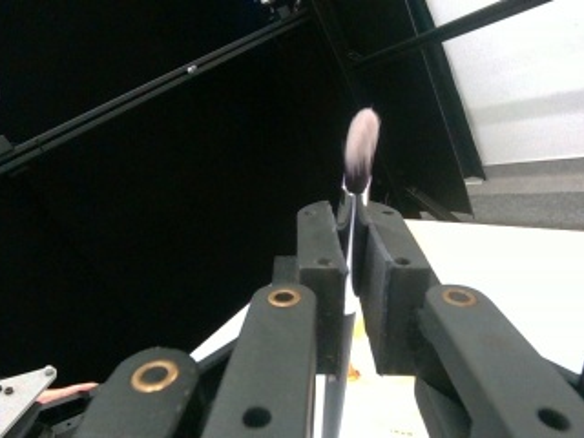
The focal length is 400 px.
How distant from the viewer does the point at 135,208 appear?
1.154 metres

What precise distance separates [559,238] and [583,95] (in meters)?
1.377

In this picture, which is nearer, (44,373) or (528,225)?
(44,373)

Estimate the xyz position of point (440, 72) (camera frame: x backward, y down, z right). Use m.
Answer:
(-1.666, -0.629, 0.637)

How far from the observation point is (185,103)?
1.191m

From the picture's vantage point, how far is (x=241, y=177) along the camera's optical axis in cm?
132.5

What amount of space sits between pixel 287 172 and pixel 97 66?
657 mm

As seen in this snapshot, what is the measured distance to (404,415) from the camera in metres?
0.308

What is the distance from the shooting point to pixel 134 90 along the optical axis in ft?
3.511

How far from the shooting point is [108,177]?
1.102 m

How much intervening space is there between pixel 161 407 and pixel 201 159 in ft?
4.060

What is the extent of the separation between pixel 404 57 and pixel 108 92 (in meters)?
0.881

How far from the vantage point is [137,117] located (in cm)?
112.2

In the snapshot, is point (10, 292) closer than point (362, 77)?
Yes

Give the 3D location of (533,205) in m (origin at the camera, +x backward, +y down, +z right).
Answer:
(-1.591, -0.057, 0.998)

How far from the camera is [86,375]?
1130mm

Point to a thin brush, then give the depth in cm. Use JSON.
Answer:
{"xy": [358, 159], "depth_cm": 9.1}

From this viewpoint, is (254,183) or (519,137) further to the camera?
(519,137)
